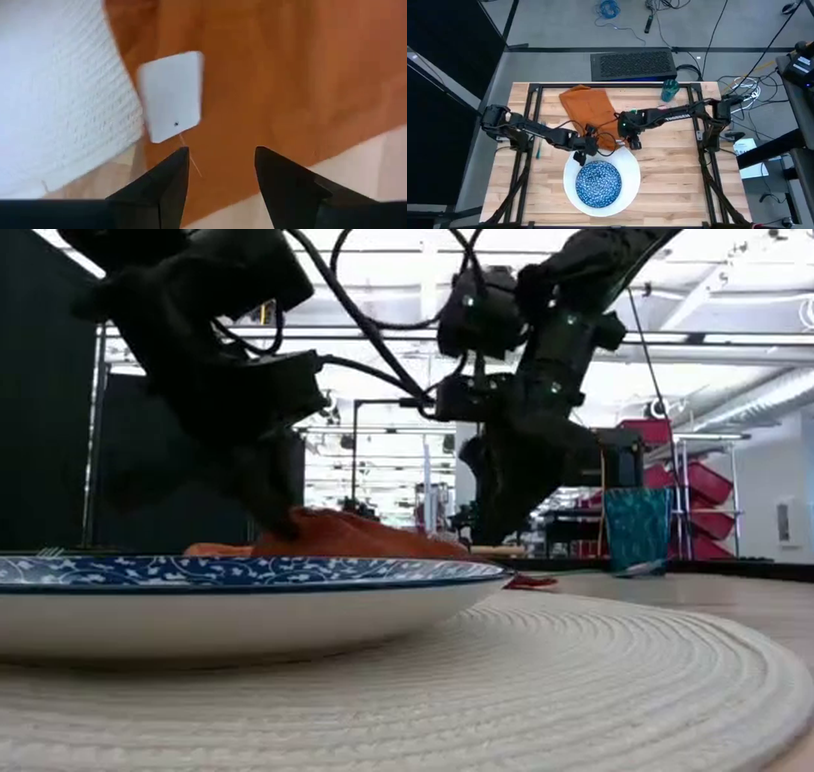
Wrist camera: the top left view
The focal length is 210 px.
The estimated depth of the spot at pixel (3, 116) from the camera is 0.128 m.
The spot at pixel (111, 41) is at a depth of 0.137 m.
Going straight from the white tag near (170, 96) to the spot at pixel (347, 168) covers 0.138 m.
